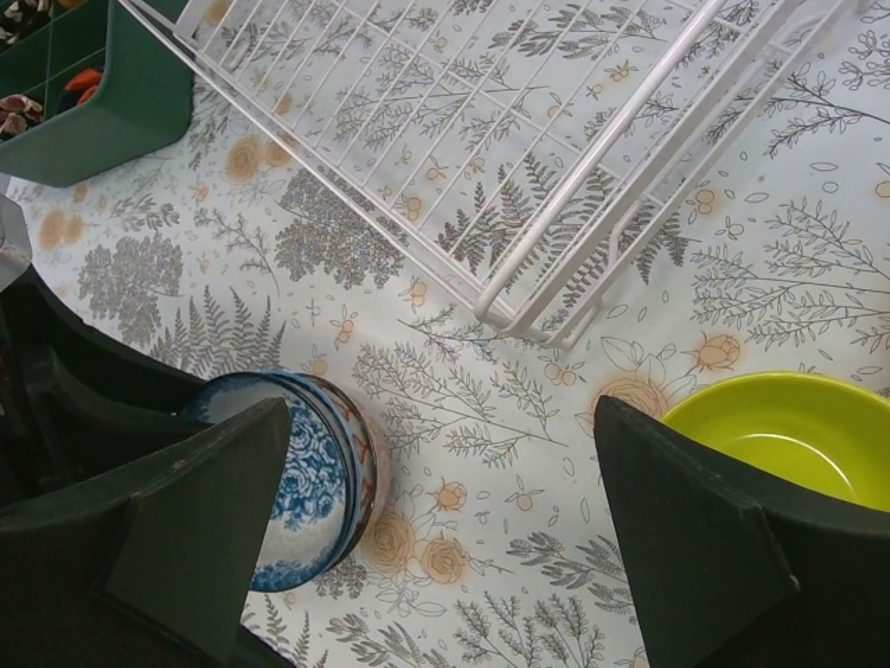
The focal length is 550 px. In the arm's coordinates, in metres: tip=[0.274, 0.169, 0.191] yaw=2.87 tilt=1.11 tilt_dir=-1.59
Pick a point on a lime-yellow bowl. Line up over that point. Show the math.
Lime-yellow bowl: pixel (814, 430)
Spot straight below the gripper: (586, 425)
Gap right in the picture ≈ 0.103 m
Gap up in the picture ≈ -0.005 m
Picture right, in the arm's axes = (cos(yaw), sin(yaw)) = (cos(2.87), sin(2.87)) = (-0.963, 0.268)
Picture up, in the arm's axes = (-sin(yaw), cos(yaw)) = (-0.268, -0.963)
Move = gap right * picture right + gap up * picture up = 0.103 * (-0.963, 0.268) + (-0.005) * (-0.268, -0.963) = (-0.098, 0.032) m
Goal = tip + move = (0.274, 0.169) + (-0.098, 0.032) = (0.176, 0.201) m
Length of the move = sqrt((-0.098)^2 + 0.032^2) = 0.103 m
Lined up before the move (within 0.02 m)? 0.103 >= 0.02, so no
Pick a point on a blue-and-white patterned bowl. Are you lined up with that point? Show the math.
Blue-and-white patterned bowl: pixel (310, 521)
Spot straight below the gripper: (586, 425)
Gap right in the picture ≈ -0.153 m
Gap up in the picture ≈ -0.056 m
Picture right, in the arm's axes = (cos(yaw), sin(yaw)) = (cos(2.87), sin(2.87)) = (-0.963, 0.268)
Picture up, in the arm's axes = (-sin(yaw), cos(yaw)) = (-0.268, -0.963)
Move = gap right * picture right + gap up * picture up = -0.153 * (-0.963, 0.268) + (-0.056) * (-0.268, -0.963) = (0.162, 0.013) m
Goal = tip + move = (0.274, 0.169) + (0.162, 0.013) = (0.436, 0.182) m
Length of the move = sqrt(0.162^2 + 0.013^2) = 0.163 m
Lined up (within 0.02 m)? 0.163 >= 0.02, so no
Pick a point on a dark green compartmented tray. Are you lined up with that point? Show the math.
Dark green compartmented tray: pixel (136, 112)
Spot straight below the gripper: (586, 425)
Gap right in the picture ≈ -0.342 m
Gap up in the picture ≈ 0.257 m
Picture right, in the arm's axes = (cos(yaw), sin(yaw)) = (cos(2.87), sin(2.87)) = (-0.963, 0.268)
Picture up, in the arm's axes = (-sin(yaw), cos(yaw)) = (-0.268, -0.963)
Move = gap right * picture right + gap up * picture up = -0.342 * (-0.963, 0.268) + 0.257 * (-0.268, -0.963) = (0.260, -0.339) m
Goal = tip + move = (0.274, 0.169) + (0.260, -0.339) = (0.534, -0.170) m
Length of the move = sqrt(0.260^2 + (-0.339)^2) = 0.427 m
Lined up (within 0.02 m)? 0.427 >= 0.02, so no
